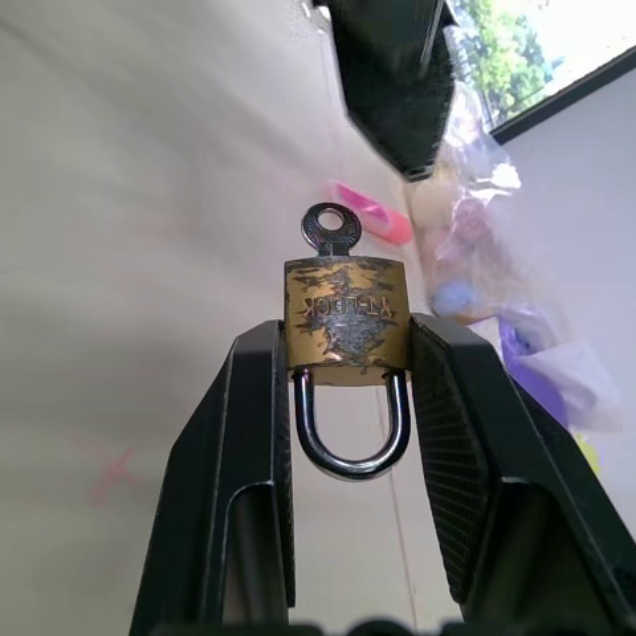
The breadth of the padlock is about 2.2cm.
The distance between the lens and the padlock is 9.6cm.
